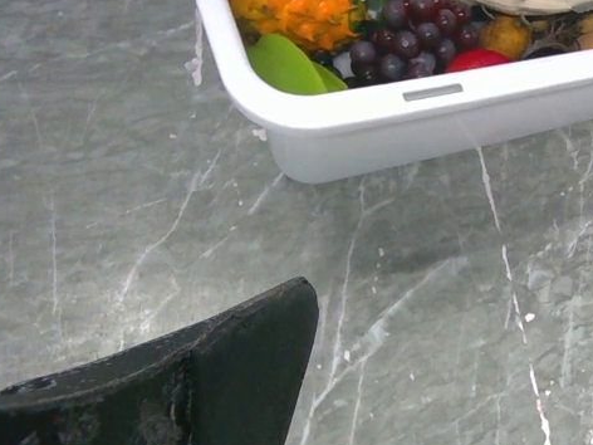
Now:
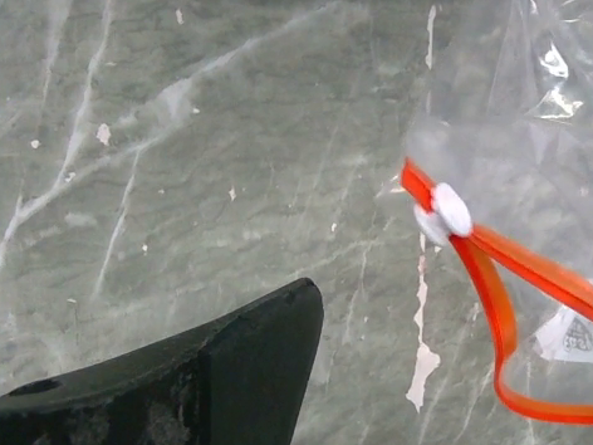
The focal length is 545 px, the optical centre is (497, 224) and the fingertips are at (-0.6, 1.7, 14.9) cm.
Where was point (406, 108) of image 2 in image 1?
[502, 306]
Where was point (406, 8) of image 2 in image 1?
[487, 251]
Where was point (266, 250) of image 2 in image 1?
[436, 408]
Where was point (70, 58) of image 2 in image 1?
[331, 321]
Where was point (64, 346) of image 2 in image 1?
out of view
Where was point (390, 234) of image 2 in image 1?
[511, 387]
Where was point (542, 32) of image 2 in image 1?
[579, 238]
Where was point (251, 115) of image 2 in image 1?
[415, 330]
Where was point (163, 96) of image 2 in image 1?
[371, 330]
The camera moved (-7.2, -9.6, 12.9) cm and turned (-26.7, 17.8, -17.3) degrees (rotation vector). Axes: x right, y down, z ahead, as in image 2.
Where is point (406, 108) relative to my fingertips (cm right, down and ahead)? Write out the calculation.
Match in image 1: (502, 306)
Lens distortion: small
Without the rotation = (502, 306) rotated by (26.7, -17.8, 17.3) degrees = (337, 14)
Parallax in y = 14 - 108 = -94 px
Pixels from centre = 14 - 224 = -210 px
Depth = (focal length * move down - pixels from centre * move ahead) / parallax = (545 * (-9.6) - (-210) * 12.9) / (-94) = (-5232 - (-2709)) / (-94) = -2523 / (-94) = 26.8 cm
Right of the camera = (x - centre x) * depth / focal length = (406 - 497) * 26.8 / 545 = -4.5 cm
Down from the camera = (y - centre y) * depth / focal length = (108 - 224) * 26.8 / 545 = -5.7 cm
From the fingertips = (right, down, depth) - fingertips = (-4.5, -5.7, 26.8) - (-0.6, 1.7, 14.9) = (-3.9, -7.4, 11.9) cm
Would closing now pinch that exact spot? no
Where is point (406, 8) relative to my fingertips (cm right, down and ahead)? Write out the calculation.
Match in image 1: (487, 251)
Lens distortion: small
Without the rotation = (487, 251) rotated by (26.7, -17.8, 17.3) degrees = (335, -56)
Parallax in x = 335 - 406 = -71 px
Pixels from centre = 335 - 497 = -162 px
Depth = (focal length * move right - pixels from centre * move ahead) / parallax = (545 * (-7.2) - (-162) * 12.9) / (-71) = (-3924 - (-2089.8)) / (-71) = -1834.2 / (-71) = 25.8 cm
Right of the camera = (x - centre x) * depth / focal length = (406 - 497) * 25.8 / 545 = -4.3 cm
Down from the camera = (y - centre y) * depth / focal length = (8 - 224) * 25.8 / 545 = -10.2 cm
From the fingertips = (right, down, depth) - fingertips = (-4.3, -10.2, 25.8) - (-0.6, 1.7, 14.9) = (-3.7, -11.9, 10.9) cm
Would closing now pinch that exact spot? no
